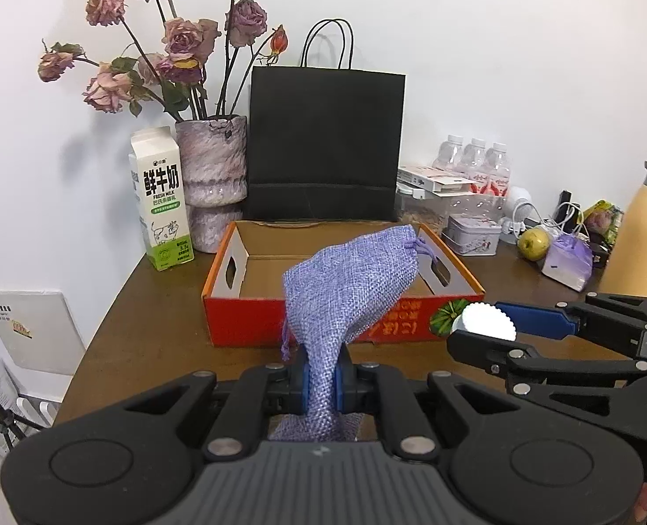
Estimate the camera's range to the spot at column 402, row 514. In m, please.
0.040

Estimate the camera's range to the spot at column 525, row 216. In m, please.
0.678

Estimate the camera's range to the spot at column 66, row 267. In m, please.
0.654

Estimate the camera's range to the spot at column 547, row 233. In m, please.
0.599

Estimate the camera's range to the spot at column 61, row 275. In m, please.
0.662

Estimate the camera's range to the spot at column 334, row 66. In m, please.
0.551

